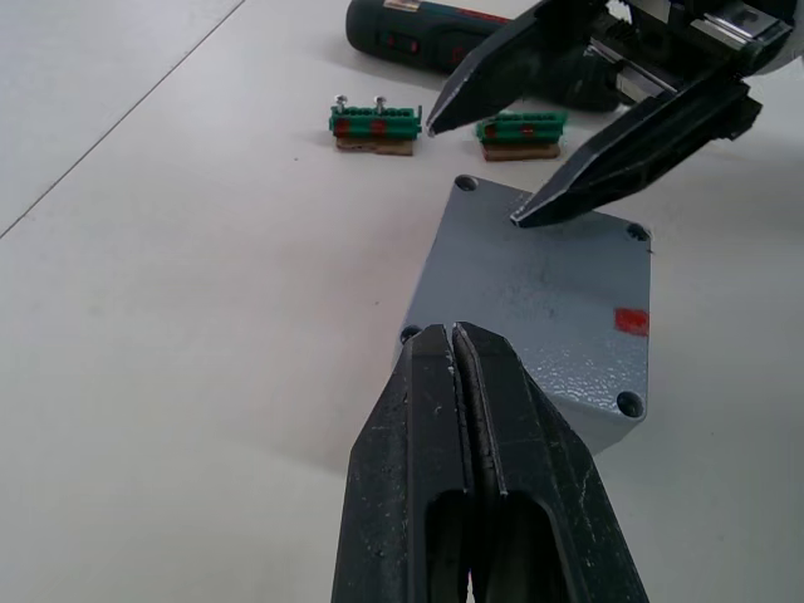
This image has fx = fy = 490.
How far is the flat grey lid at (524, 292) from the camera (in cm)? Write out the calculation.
True size ~ 6.8 cm
Endpoints: (425, 264), (647, 328)
Size in pixels = sqrt((647 - 425)**2 + (328 - 264)**2) = 231 px
Depth = focal length * true size / size in pixels = 490 * 6.8 / 231 = 14.4 cm
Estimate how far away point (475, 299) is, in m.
0.139
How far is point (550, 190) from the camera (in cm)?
15.5
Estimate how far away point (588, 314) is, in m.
0.141
